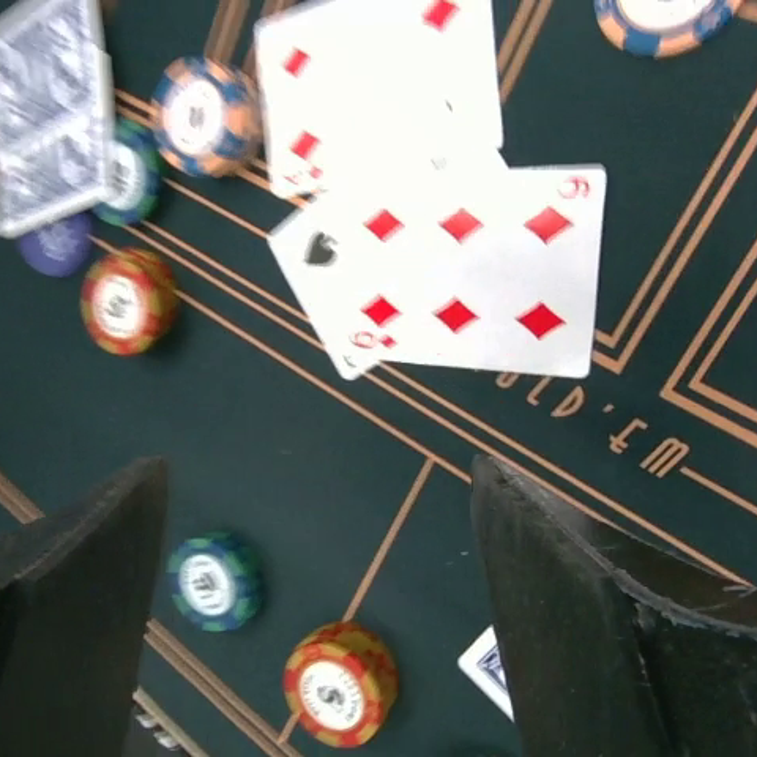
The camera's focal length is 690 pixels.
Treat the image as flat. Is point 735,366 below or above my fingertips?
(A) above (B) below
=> A
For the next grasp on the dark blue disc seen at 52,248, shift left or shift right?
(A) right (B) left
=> B
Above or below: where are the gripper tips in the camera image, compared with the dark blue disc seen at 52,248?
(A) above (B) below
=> B
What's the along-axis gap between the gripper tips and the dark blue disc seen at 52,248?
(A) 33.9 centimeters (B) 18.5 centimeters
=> B
